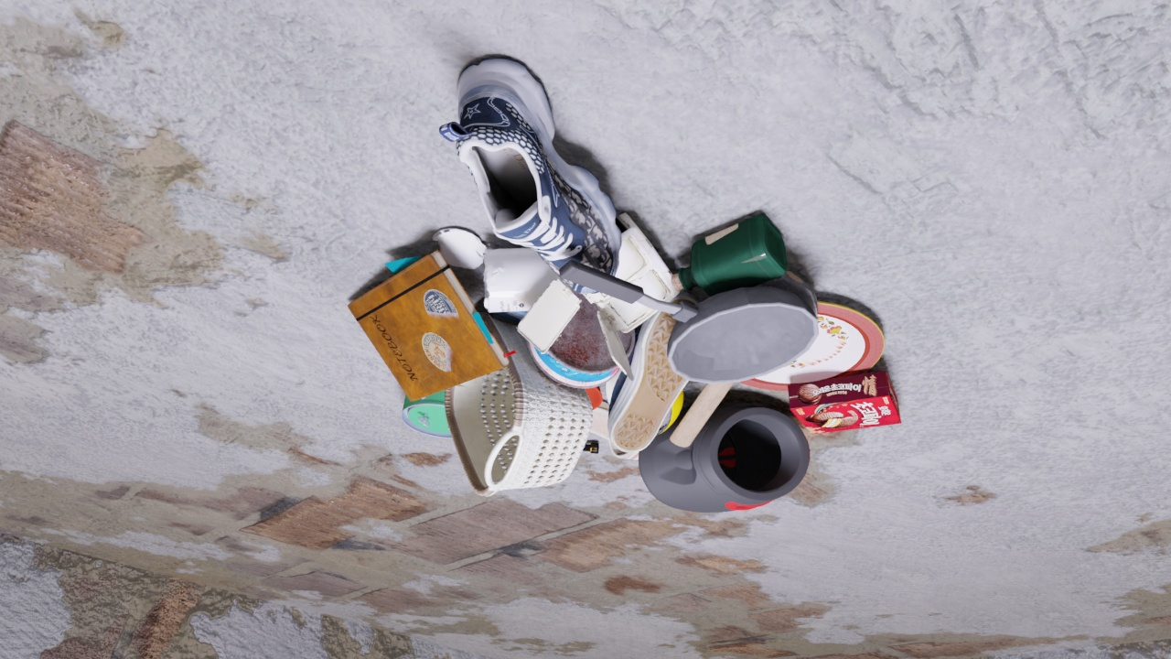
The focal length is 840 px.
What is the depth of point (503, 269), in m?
0.970
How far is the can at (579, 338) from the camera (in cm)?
105.9
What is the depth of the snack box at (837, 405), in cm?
122.0
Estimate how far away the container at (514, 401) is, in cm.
111.8
